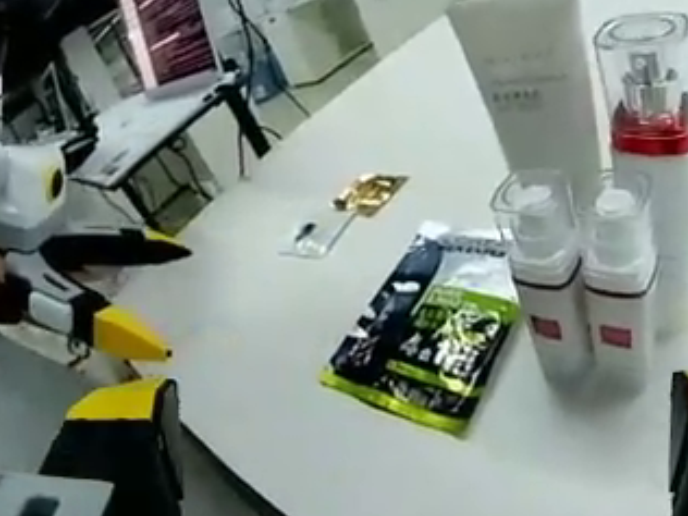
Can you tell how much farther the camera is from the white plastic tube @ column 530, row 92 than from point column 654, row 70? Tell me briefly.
Close to 0.04 m.
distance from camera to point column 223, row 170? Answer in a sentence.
It's roughly 2.32 m from the lens.
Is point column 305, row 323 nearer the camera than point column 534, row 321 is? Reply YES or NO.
NO.
